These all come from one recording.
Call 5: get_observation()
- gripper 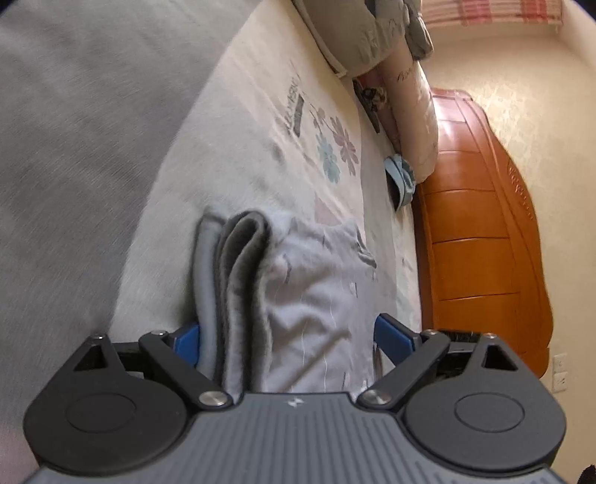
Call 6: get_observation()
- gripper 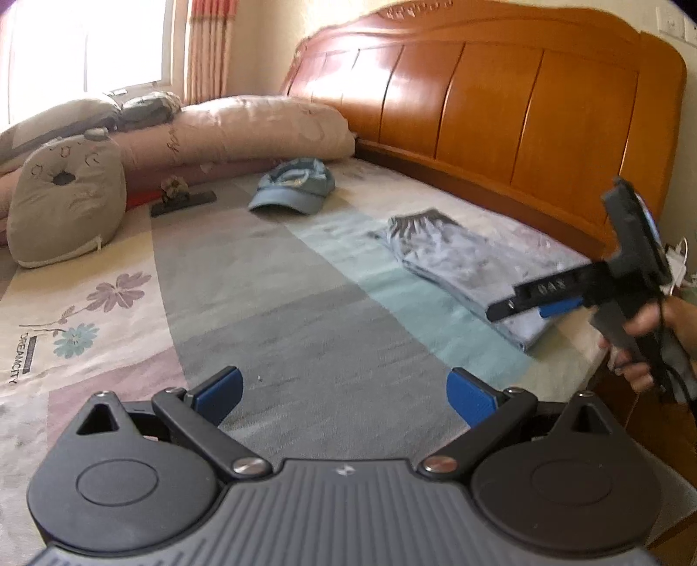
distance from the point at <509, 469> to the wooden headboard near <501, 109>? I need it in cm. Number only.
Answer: 86.1
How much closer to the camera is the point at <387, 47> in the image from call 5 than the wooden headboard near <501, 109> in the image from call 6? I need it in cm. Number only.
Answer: 16.2
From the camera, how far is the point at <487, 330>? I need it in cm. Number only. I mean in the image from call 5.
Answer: 86.8
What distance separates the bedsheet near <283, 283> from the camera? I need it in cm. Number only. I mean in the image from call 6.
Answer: 43.6
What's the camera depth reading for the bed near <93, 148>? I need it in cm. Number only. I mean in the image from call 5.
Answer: 9.0
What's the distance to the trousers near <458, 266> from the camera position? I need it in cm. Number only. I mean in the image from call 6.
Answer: 45.7
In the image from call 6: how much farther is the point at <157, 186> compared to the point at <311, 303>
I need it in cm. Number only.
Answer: 30.9
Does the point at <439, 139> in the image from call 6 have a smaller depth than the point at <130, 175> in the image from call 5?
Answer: no
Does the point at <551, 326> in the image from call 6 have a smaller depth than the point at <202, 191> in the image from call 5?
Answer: no
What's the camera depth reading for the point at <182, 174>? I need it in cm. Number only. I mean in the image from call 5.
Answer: 13.6
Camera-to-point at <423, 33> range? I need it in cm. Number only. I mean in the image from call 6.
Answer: 79.3
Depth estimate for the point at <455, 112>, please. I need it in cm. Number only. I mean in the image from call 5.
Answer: 136.4
